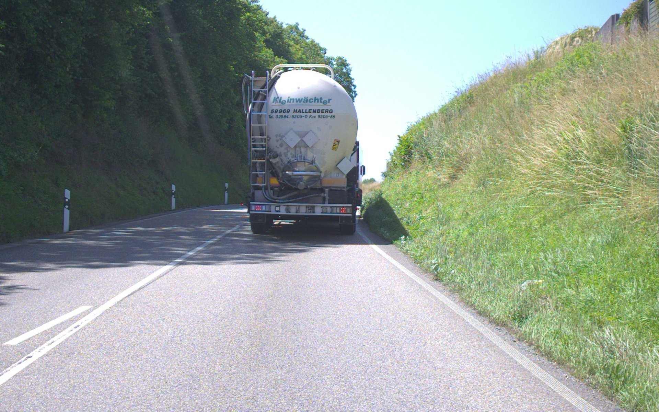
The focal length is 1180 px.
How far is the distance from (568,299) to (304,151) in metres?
12.9

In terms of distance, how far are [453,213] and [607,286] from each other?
12887 millimetres

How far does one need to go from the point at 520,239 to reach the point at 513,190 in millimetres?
6048

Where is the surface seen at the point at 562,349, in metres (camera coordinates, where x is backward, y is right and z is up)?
(-10.34, 2.07, -1.29)

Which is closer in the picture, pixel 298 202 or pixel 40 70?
pixel 298 202

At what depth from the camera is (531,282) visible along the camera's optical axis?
43.9ft

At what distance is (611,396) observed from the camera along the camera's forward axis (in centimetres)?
842

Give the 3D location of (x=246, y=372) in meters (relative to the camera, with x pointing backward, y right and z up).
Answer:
(-9.53, -0.65, -1.37)

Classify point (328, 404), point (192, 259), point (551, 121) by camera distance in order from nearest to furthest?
point (328, 404)
point (192, 259)
point (551, 121)

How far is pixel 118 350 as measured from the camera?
10.4 metres

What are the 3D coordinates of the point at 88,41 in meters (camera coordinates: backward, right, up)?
(-36.89, -7.48, 4.99)

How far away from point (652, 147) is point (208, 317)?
7758mm

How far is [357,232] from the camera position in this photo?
1103 inches

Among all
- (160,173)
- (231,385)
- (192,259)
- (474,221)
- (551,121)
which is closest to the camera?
(231,385)

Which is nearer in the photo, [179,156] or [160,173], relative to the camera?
[160,173]

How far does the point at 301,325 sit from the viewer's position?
485 inches

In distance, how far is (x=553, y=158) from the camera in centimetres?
2217

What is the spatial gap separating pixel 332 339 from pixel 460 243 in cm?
1082

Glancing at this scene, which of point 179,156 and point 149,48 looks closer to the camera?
point 149,48

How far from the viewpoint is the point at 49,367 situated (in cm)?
951

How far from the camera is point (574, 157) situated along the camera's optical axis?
20156 millimetres

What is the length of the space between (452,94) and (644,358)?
29013mm

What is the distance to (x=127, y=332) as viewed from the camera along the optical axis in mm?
11619
